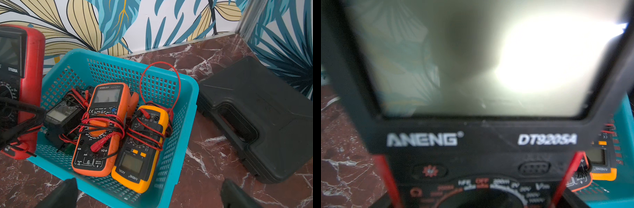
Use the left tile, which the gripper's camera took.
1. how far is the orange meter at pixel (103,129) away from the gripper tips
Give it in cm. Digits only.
19.1
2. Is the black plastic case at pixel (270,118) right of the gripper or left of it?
right
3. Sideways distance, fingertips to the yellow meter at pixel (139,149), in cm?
left by 1.3
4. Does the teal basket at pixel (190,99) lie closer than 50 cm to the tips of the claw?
Yes.
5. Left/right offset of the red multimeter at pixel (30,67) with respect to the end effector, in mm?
left by 168
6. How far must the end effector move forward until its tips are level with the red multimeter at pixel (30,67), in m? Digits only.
0.147
